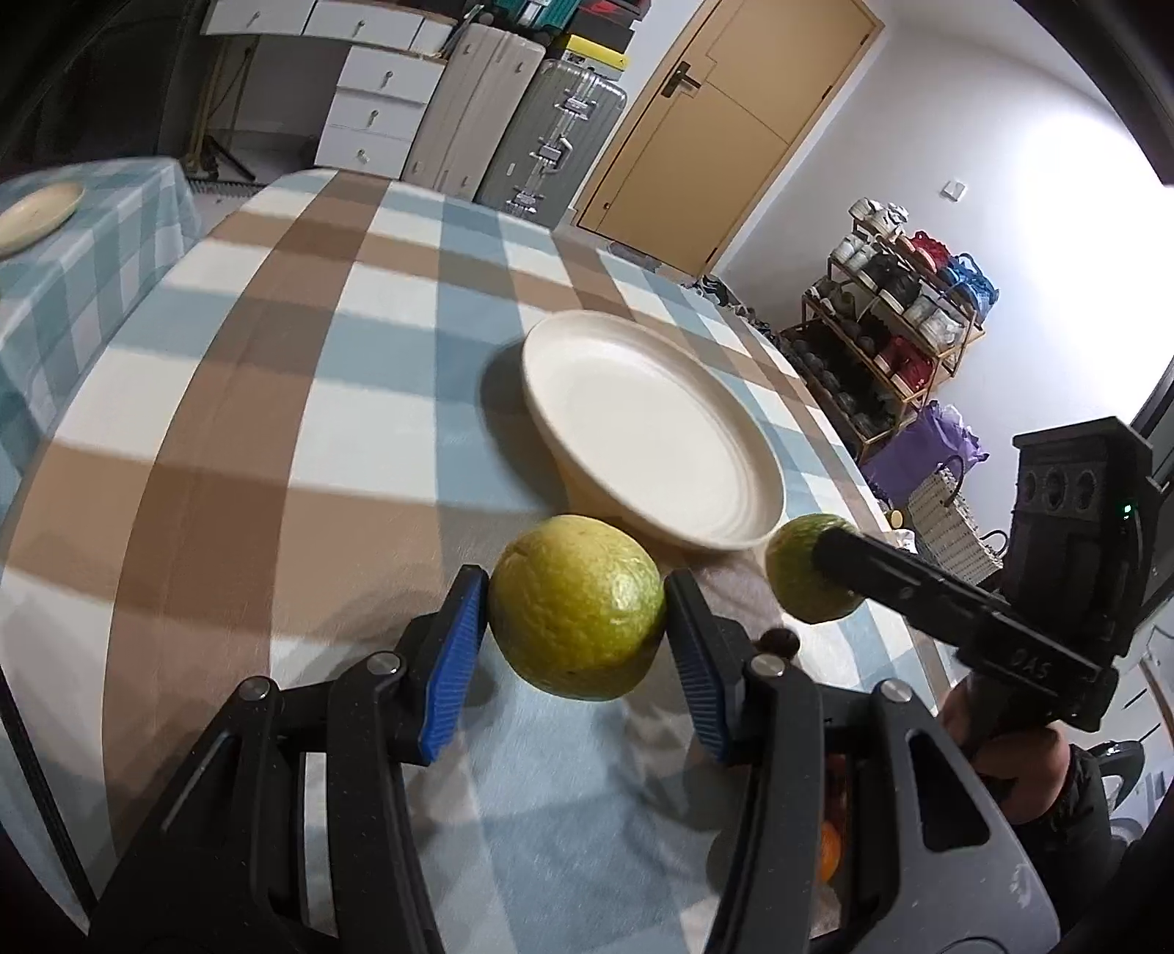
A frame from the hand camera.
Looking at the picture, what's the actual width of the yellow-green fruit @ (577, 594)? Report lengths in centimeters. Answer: 4.6
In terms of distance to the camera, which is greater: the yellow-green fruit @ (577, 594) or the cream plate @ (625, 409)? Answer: cream plate
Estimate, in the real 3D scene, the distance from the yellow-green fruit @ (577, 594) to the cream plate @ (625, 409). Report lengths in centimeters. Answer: 21.1
